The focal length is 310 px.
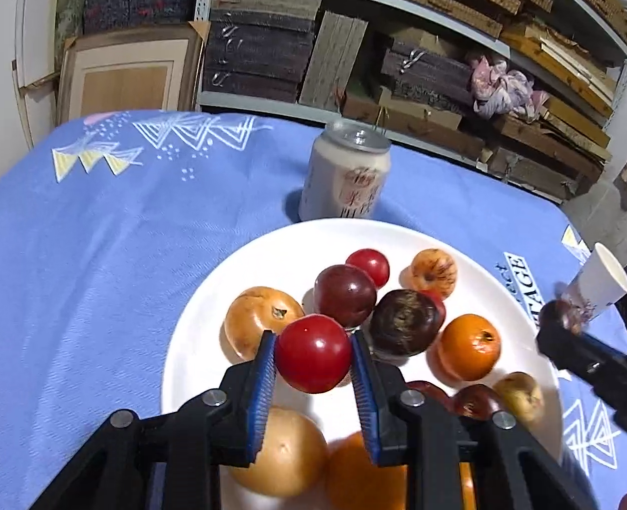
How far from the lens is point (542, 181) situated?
1.09m

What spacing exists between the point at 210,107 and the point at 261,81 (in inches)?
9.40

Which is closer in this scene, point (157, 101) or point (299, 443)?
point (299, 443)

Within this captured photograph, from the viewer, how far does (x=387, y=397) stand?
0.08m

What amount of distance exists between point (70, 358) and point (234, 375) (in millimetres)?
138

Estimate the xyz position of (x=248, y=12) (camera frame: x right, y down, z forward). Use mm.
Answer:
(-228, -868, 829)

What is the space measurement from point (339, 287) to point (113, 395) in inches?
5.83

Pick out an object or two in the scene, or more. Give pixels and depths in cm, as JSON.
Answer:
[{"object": "smooth red tomato", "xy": [314, 352], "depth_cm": 10.5}, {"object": "white plate", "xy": [196, 335], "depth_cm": 14.6}]

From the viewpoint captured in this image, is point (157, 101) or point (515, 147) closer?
point (157, 101)

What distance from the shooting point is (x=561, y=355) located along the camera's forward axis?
11.0 centimetres

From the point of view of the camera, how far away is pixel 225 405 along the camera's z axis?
74 mm

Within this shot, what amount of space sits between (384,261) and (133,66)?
3.797 feet

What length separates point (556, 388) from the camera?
156 mm

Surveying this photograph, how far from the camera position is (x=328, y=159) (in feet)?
0.72

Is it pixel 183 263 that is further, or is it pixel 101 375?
pixel 183 263

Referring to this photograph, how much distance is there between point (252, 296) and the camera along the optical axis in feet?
0.50

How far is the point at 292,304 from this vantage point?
0.16m

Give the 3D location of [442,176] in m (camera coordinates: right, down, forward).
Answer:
(0.182, -0.111, 0.399)
